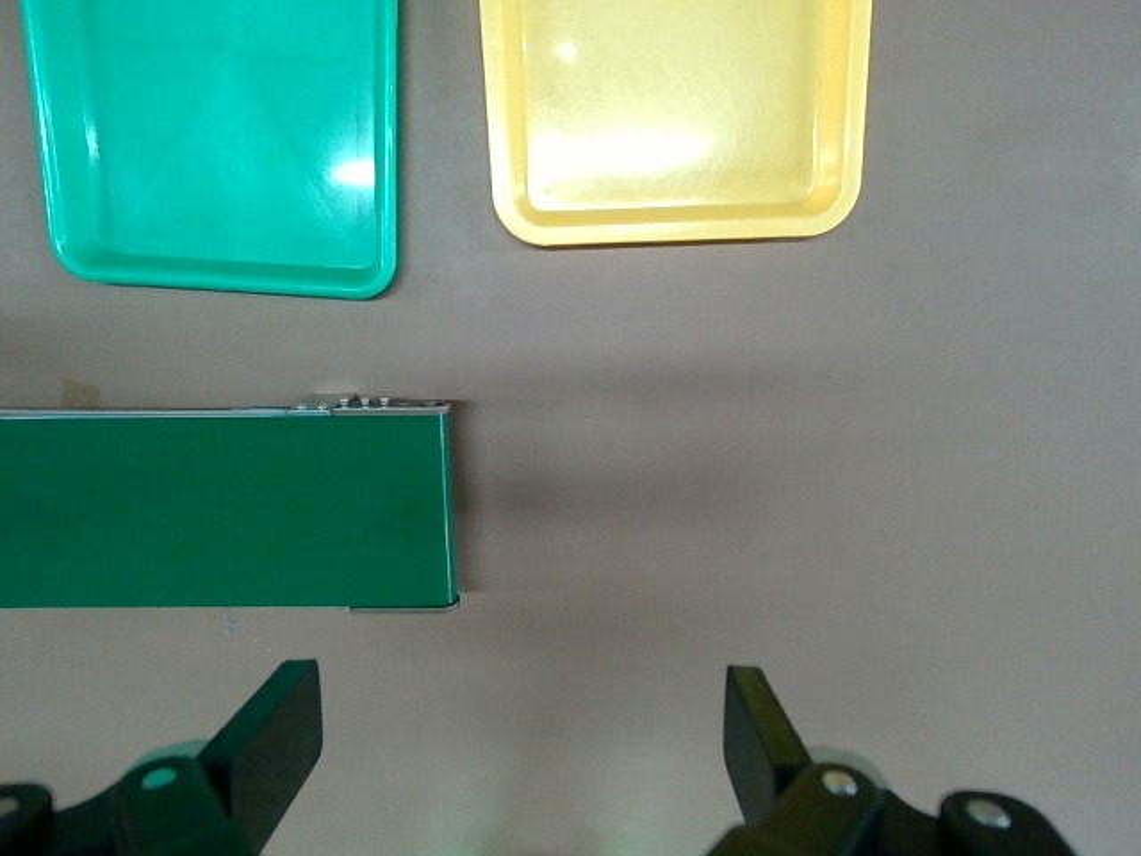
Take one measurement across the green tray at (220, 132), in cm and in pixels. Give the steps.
True size ≈ 25.2 cm
Opposite edges: (40, 148), (394, 148)
Apparent size = 394 − 40 = 354 px
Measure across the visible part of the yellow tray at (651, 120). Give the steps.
True size ≈ 26.7 cm
Opposite edges: (489, 123), (863, 123)
Apparent size = 863 − 489 = 374 px
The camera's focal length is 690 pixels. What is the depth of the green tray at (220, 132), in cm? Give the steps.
Depth = focal length × true size ÷ apparent size = 690 × 25.2 ÷ 354 = 49.1 cm
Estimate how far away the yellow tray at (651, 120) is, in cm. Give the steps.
Depth = focal length × true size ÷ apparent size = 690 × 26.7 ÷ 374 = 49.3 cm
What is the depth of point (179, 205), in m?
0.517
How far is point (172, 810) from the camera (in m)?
0.098
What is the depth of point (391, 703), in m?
0.624
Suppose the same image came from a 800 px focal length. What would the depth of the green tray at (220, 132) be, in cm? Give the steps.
Depth = focal length × true size ÷ apparent size = 800 × 25.2 ÷ 354 = 56.9 cm
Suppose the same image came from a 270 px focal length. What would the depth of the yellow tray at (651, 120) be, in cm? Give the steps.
Depth = focal length × true size ÷ apparent size = 270 × 26.7 ÷ 374 = 19.3 cm
